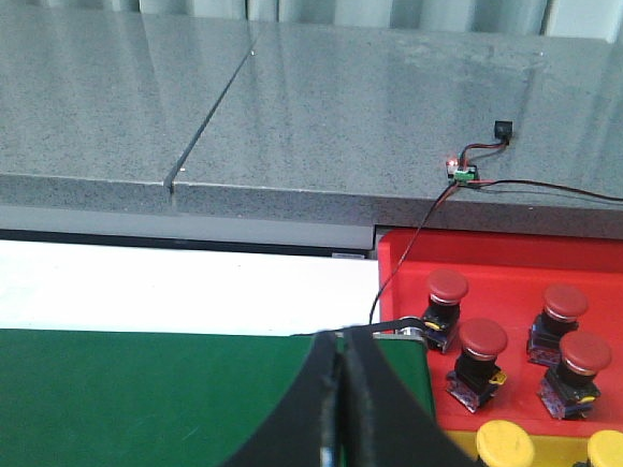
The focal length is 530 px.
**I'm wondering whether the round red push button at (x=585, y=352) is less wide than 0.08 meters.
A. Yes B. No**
A.

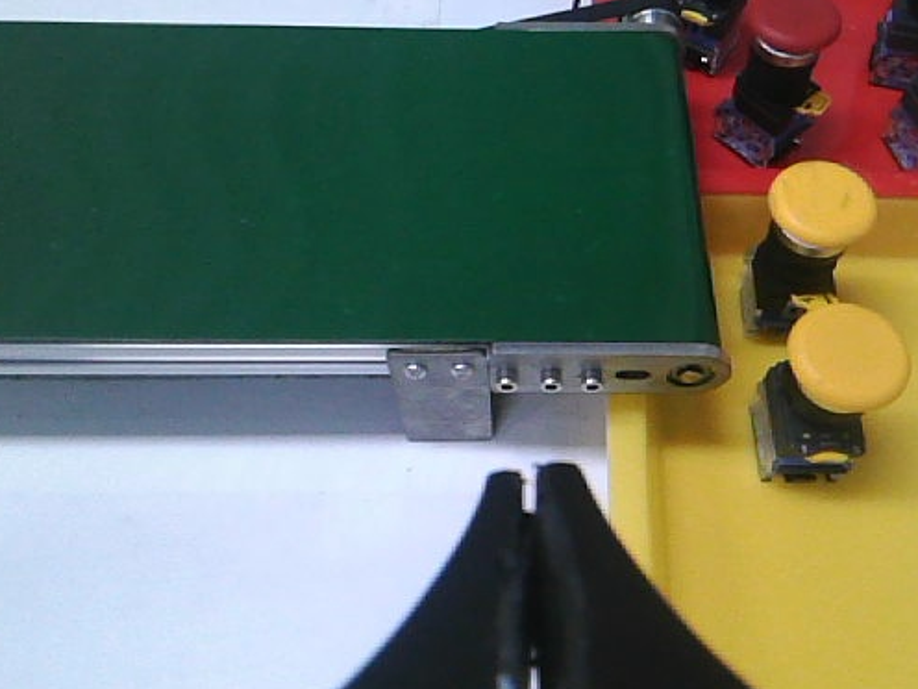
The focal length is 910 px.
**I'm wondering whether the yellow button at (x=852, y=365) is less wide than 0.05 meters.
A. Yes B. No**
A.

